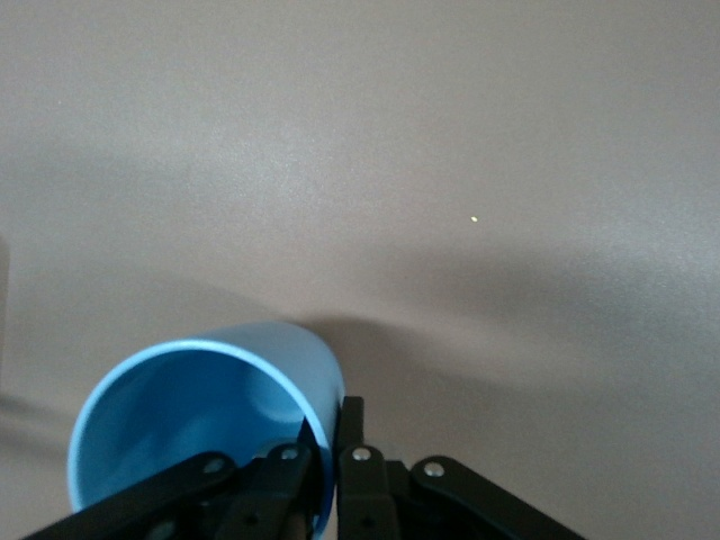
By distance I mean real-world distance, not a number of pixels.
[request] Between the spot at <614, 198> and the spot at <167, 120>, how far is it?
[reply] ~0.233 m.
[request] At which pixel can you see the cup, and how far away, in metres?
[reply] <191, 416>, 0.181 m
[request] Please tell me the depth of the spot at <312, 498> as seen from the camera.
[reply] ~0.121 m.
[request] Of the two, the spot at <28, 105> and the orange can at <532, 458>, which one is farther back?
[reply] Not visible.
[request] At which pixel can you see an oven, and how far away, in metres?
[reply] Not in view.
